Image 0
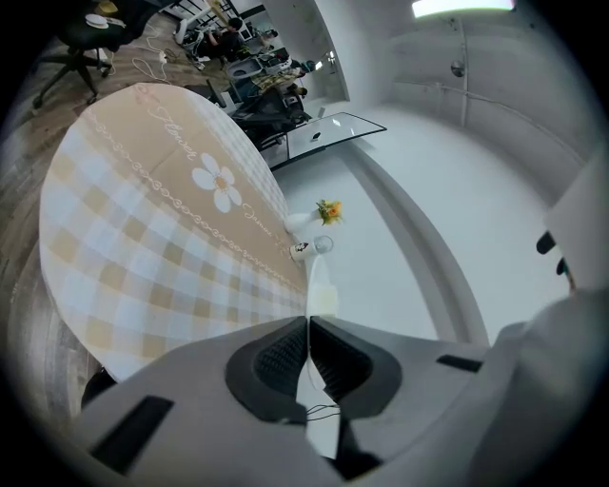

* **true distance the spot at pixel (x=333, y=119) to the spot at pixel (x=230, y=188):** 195.5 centimeters
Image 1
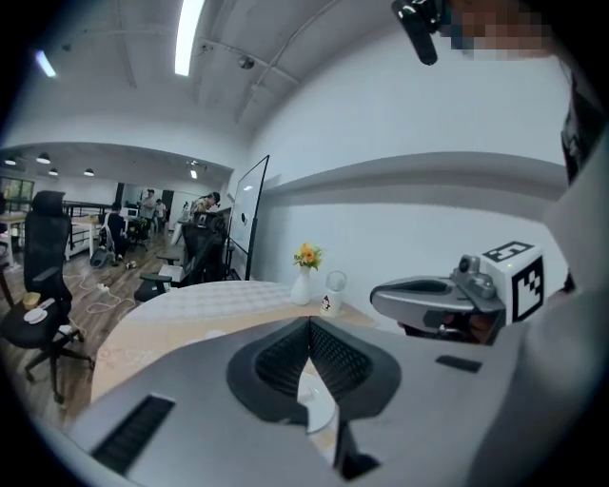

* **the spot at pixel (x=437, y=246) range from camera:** 47.0 centimeters
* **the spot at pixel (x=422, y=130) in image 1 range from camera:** 38.9 centimeters
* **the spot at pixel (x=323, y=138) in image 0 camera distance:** 117.2 centimeters
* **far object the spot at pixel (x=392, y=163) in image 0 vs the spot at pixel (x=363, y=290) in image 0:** the spot at pixel (x=392, y=163) in image 0
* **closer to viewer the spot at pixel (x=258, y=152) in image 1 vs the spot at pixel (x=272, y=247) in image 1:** the spot at pixel (x=272, y=247) in image 1
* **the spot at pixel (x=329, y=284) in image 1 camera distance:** 60.3 centimeters
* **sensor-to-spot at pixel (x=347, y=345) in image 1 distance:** 6.5 centimeters
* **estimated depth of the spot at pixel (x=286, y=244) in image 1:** 132.0 centimeters
